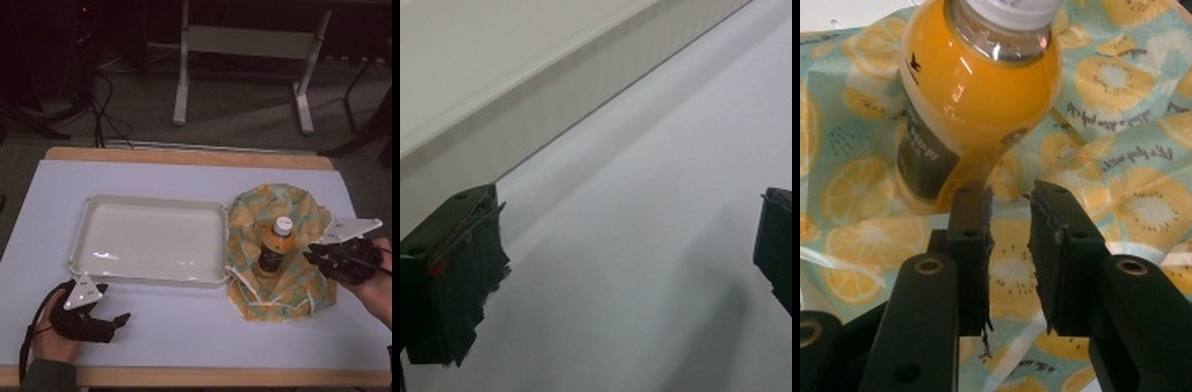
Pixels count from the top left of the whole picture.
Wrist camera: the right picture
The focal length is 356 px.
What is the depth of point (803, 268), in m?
0.171
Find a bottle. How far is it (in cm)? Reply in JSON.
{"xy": [980, 90], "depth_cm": 11.6}
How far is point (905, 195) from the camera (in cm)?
21.4
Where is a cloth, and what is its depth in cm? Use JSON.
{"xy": [1153, 123], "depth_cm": 18.9}
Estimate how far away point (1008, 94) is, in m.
0.117
